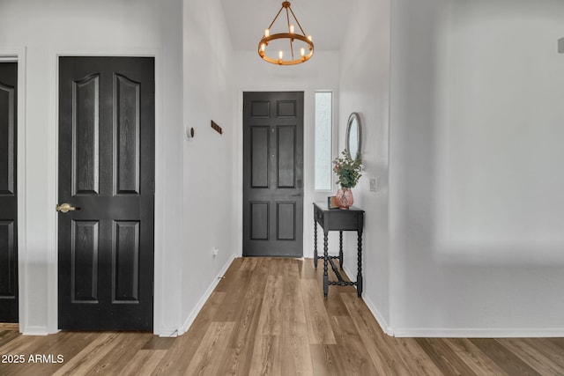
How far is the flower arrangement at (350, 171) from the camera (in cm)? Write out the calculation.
Opposite edges: (345, 149), (345, 187)
True span: about 38.5 cm
Span in the image = 187 - 149 = 38 px
Focal length: about 300 px
Distance from the camera = focal length * true span / span in the image = 300 * 38.5 / 38 = 303.9 cm
